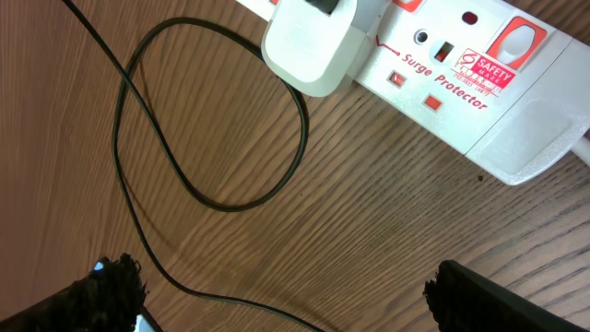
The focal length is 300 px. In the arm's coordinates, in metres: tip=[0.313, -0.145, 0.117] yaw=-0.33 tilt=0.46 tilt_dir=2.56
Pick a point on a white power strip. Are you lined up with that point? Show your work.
White power strip: at (476, 68)
Spot straight below the gripper: (374, 164)
Error right in the picture ~ 0.049 m
Error up in the picture ~ 0.062 m
Picture right, in the arm's axes = (cos(yaw), sin(yaw)) = (cos(-0.33), sin(-0.33)) = (0.946, -0.324)
Picture up, in the arm's axes = (-sin(yaw), cos(yaw)) = (0.324, 0.946)
Move = error right * picture right + error up * picture up = 0.049 * (0.946, -0.324) + 0.062 * (0.324, 0.946) = (0.066, 0.043) m
New position = tip + move = (0.313, -0.145) + (0.066, 0.043) = (0.379, -0.102) m
Length of the move = sqrt(0.066**2 + 0.043**2) = 0.079 m
Lined up (within 0.02 m)? 0.079 >= 0.02, so no
